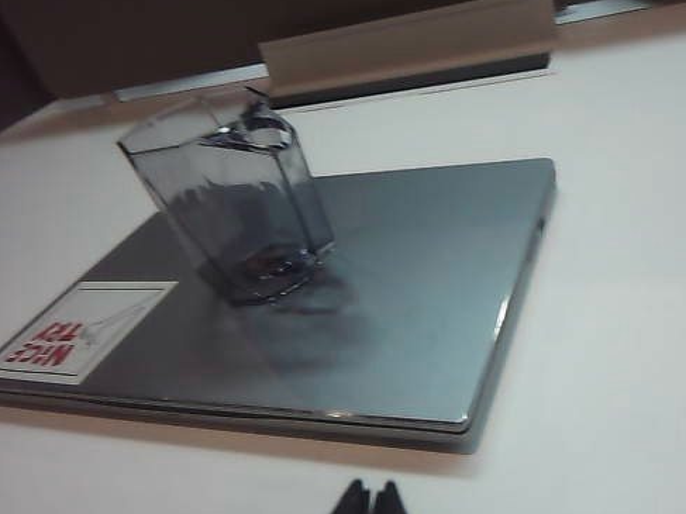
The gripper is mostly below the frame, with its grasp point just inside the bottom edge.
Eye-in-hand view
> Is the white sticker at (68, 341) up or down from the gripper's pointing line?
Shift down.
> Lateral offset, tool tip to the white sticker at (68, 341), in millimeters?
Something like 220 millimeters left.
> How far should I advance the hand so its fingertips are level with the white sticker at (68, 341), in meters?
Still 0.242 meters.
